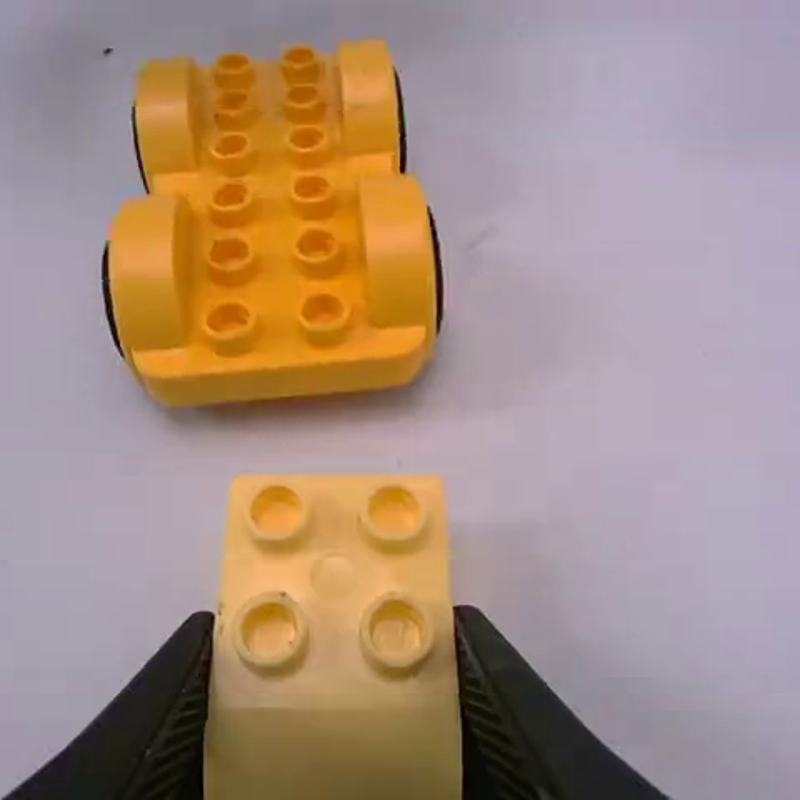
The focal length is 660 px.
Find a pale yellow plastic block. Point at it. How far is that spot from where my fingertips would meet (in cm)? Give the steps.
Where the fingertips would meet: at (340, 647), depth ≈ 9.5 cm
Pale yellow plastic block: at (335, 684), depth ≈ 8.2 cm
Forward = object depth − fingertip depth = 8.2 − 9.5 = -1.3 cm
Right of the fingertips ≈ -0.1 cm
Down from the fingertips ≈ 0.0 cm
Distance = √(forward² + right² + down²) = √((-1.3)² + (-0.1)² + 0.0²) = 1.3 cm
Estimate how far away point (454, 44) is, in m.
0.198
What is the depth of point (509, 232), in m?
0.154
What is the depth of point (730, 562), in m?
0.109
